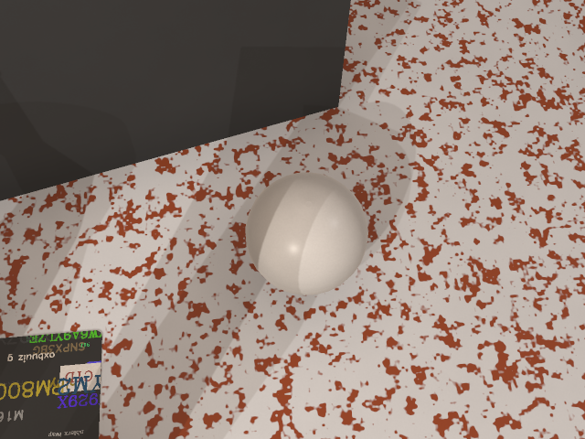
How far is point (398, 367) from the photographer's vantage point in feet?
1.068

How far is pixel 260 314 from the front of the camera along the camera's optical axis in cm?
33.7

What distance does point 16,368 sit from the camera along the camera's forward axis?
32.2 cm

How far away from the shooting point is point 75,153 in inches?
13.79

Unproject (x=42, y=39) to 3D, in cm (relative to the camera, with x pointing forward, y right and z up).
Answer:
(28.1, -10.0, 7.2)

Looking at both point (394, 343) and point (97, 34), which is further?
point (394, 343)

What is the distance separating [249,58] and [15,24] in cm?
10.7

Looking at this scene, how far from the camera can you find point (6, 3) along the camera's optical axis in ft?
0.854

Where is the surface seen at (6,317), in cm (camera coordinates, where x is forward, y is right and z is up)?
(33.4, -13.6, -4.7)

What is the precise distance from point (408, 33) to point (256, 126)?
0.114 m

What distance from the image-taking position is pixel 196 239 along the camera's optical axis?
35.5cm

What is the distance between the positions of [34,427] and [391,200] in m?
0.203

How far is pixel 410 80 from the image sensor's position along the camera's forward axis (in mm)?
403

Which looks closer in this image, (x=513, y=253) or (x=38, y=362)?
(x=38, y=362)

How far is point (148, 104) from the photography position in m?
0.337

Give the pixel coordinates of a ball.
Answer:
(306,233)

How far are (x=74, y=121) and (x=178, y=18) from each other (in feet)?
0.245

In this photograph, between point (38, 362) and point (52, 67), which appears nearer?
point (52, 67)
